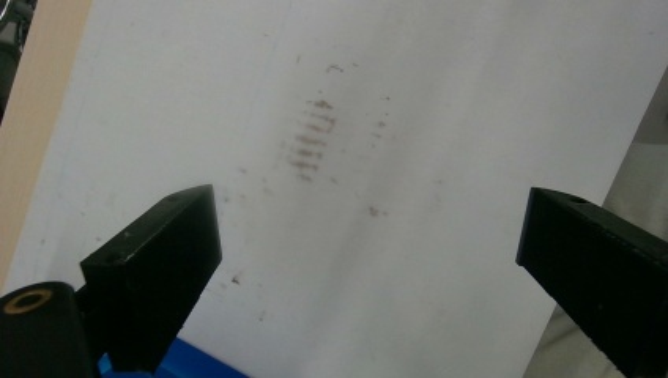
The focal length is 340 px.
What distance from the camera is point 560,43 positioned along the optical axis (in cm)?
26.6

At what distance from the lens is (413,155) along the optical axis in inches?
11.34

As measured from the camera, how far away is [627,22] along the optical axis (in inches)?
10.16

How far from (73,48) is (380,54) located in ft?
1.03

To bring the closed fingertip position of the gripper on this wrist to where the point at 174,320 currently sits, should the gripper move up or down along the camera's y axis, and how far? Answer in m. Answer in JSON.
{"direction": "down", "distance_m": 0.023}

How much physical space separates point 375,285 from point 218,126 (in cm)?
20.4

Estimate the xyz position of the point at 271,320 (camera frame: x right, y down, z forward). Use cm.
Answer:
(-5.7, 12.0, 31.3)

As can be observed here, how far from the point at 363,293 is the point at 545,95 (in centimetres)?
22.0

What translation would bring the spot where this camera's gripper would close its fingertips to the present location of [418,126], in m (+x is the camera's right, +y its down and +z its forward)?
(0.061, -0.060, 0.173)

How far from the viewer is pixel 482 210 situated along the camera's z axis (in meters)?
0.28

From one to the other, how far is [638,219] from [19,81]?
23.62 inches

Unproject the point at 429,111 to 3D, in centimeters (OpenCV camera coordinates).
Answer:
(7.9, -6.5, 28.5)

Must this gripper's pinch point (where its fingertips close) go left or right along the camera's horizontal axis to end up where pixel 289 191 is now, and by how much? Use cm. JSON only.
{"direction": "left", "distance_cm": 5.0}

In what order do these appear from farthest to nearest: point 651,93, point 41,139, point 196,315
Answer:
point 41,139 → point 196,315 → point 651,93

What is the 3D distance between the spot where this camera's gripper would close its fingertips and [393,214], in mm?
183

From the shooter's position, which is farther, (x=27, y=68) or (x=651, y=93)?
(x=27, y=68)

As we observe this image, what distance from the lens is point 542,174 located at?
0.27 metres

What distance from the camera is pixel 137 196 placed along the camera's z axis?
336 millimetres

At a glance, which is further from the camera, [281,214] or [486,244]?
[281,214]

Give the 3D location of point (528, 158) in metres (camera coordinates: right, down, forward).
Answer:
(0.155, -0.025, 0.272)

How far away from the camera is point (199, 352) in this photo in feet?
1.06

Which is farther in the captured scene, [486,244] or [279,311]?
[279,311]

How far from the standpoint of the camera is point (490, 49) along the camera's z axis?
10.84 inches

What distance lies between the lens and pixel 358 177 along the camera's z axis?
0.30 meters

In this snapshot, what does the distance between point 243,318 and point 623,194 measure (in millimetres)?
338

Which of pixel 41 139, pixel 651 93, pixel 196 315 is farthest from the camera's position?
pixel 41 139

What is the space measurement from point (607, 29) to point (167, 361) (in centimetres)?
45.1
